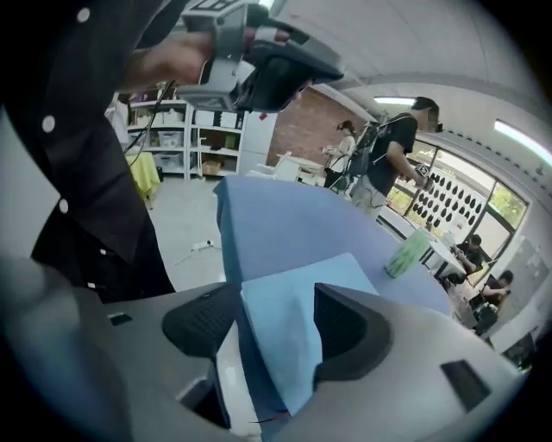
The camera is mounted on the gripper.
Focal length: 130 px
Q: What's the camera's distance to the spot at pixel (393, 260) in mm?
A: 240 mm
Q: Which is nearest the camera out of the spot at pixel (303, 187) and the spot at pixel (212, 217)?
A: The spot at pixel (303, 187)
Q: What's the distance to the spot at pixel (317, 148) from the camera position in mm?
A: 3440 mm
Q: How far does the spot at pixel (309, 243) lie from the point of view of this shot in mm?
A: 288 mm
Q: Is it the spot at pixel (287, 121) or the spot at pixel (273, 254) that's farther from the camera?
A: The spot at pixel (287, 121)
